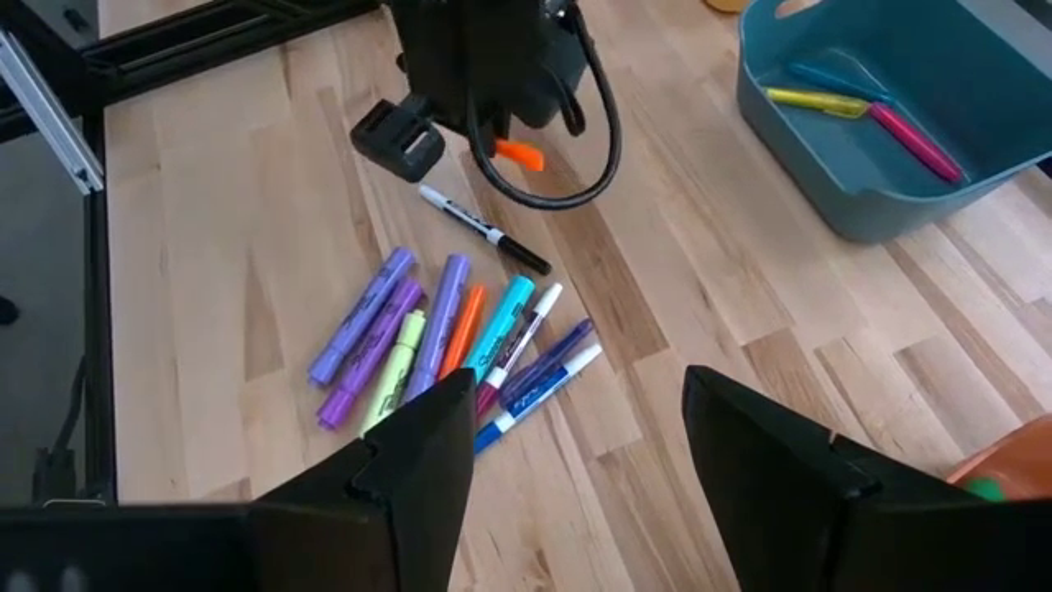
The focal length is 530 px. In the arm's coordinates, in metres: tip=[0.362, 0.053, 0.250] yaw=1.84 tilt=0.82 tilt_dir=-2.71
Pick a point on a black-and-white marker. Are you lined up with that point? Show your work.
Black-and-white marker: pixel (480, 227)
Where the gripper would land if it went straight down: (620, 500)
Gap right in the picture ≈ -0.097 m
Gap up in the picture ≈ 0.203 m
Picture right, in the arm's axes = (cos(yaw), sin(yaw)) = (cos(1.84), sin(1.84)) = (-0.266, 0.964)
Picture up, in the arm's axes = (-sin(yaw), cos(yaw)) = (-0.964, -0.266)
Move = gap right × picture right + gap up × picture up = -0.097 × (-0.266, 0.964) + 0.203 × (-0.964, -0.266) = (-0.170, -0.148) m
Goal = tip + move = (0.362, 0.053) + (-0.170, -0.148) = (0.192, -0.095) m
Distance to move = √((-0.170)² + (-0.148)²) = 0.225 m
Lined up (within 0.02 m)? 0.225 ≥ 0.02, so no
